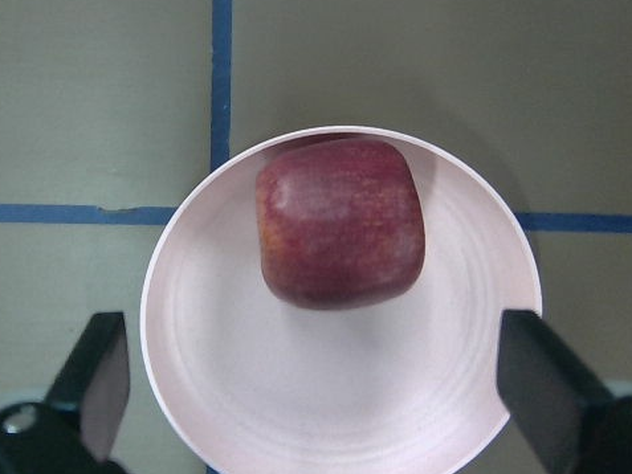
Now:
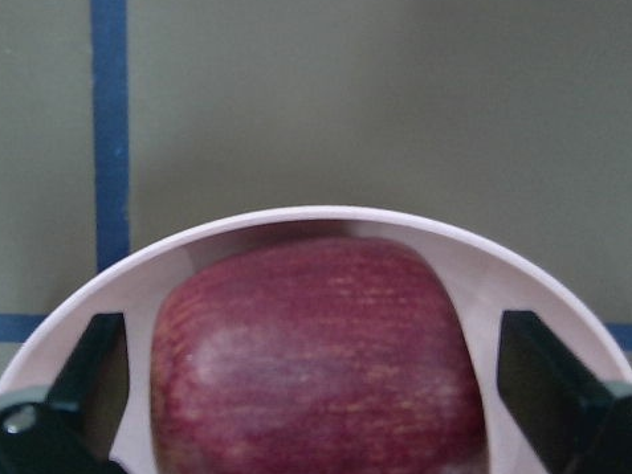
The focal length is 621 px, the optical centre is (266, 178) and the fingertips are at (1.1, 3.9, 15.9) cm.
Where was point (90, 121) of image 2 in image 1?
[210, 89]
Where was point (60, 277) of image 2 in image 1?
[189, 181]
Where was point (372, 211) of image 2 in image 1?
[370, 128]
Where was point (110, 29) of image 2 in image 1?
[222, 39]
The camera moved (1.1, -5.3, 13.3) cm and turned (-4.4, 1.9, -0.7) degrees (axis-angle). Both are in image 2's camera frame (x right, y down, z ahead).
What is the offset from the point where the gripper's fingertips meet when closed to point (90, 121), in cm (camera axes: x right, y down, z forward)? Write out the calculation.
In image 1: (210, 89)
Lens distortion: small
With the camera's turn undone = (210, 89) rotated by (4.4, -1.9, 0.7) degrees = (190, 38)
Disparity in x = 190 - 90 = 100 px
Pixels from centre = 190 - 266 = -76 px
Depth = (focal length * move right - pixels from centre * move ahead) / disparity = (621 * 1.1 - (-76) * 13.3) / 100 = (683.1 - (-1010.8)) / 100 = 1693.9 / 100 = 16.9 cm
Right of the camera = (x - centre x) * depth / focal length = (90 - 266) * 16.9 / 621 = -4.8 cm
Down from the camera = (y - centre y) * depth / focal length = (121 - 178) * 16.9 / 621 = -1.6 cm
Offset = (right, down, depth) - fingertips = (-4.8, -1.6, 16.9) - (1.1, 3.9, 15.9) = (-5.9, -5.5, 1.0) cm
Between the fingers? no
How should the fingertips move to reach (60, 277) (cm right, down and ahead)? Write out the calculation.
In image 1: (189, 181)
Lens distortion: small
With the camera's turn undone = (189, 181) rotated by (4.4, -1.9, 0.7) degrees = (168, 132)
Disparity in y = 132 - 277 = -145 px
Pixels from centre = 132 - 178 = -46 px
Depth = (focal length * move down - pixels from centre * move ahead) / disparity = (621 * (-5.3) - (-46) * 13.3) / (-145) = (-3291.3 - (-611.8)) / (-145) = -2679.5 / (-145) = 18.5 cm
Right of the camera = (x - centre x) * depth / focal length = (60 - 266) * 18.5 / 621 = -6.1 cm
Down from the camera = (y - centre y) * depth / focal length = (277 - 178) * 18.5 / 621 = 2.9 cm
Offset = (right, down, depth) - fingertips = (-6.1, 2.9, 18.5) - (1.1, 3.9, 15.9) = (-7.2, -1.0, 2.6) cm
Between the fingers? no
